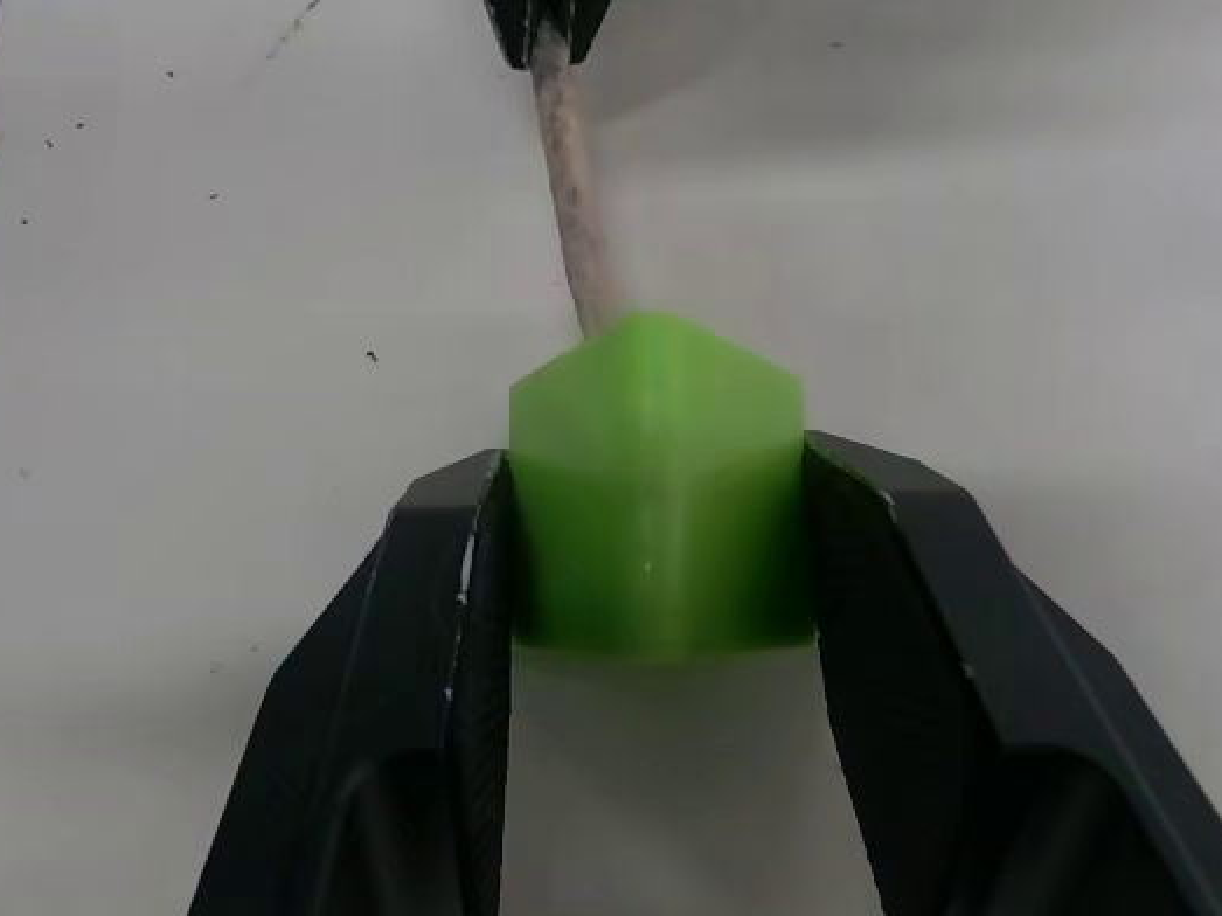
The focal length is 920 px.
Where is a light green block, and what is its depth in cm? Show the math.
Pixel: (655, 440)
Opposite edges: (651, 313), (666, 657)
Size in the image = sqrt((666 - 651)^2 + (657 - 313)^2) = 344 px
True size: about 3.0 cm
Distance from the camera = focal length * true size / size in the image = 920 * 3.0 / 344 = 8.0 cm
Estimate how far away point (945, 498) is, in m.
0.073
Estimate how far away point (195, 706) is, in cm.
9.7
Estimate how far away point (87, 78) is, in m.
0.126
